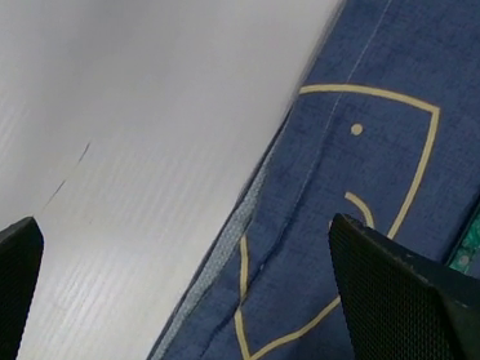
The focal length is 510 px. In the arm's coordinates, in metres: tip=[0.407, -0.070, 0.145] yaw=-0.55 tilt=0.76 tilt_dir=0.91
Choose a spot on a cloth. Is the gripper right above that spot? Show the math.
Cloth: at (467, 21)
Going straight down, the gripper lands at: (162, 168)
Error right in the picture ≈ 0.171 m
Error up in the picture ≈ 0.080 m
Picture right, in the arm's axes = (cos(yaw), sin(yaw)) = (cos(-0.55), sin(-0.55)) = (0.853, -0.523)
Picture up, in the arm's axes = (-sin(yaw), cos(yaw)) = (0.523, 0.853)
Move = error right * picture right + error up * picture up = 0.171 * (0.853, -0.523) + 0.080 * (0.523, 0.853) = (0.188, -0.021) m
Goal = tip + move = (0.407, -0.070) + (0.188, -0.021) = (0.595, -0.091) m
Distance to move = sqrt(0.188^2 + (-0.021)^2) = 0.189 m
Lined up (within 0.02 m)? 0.189 >= 0.02, so no
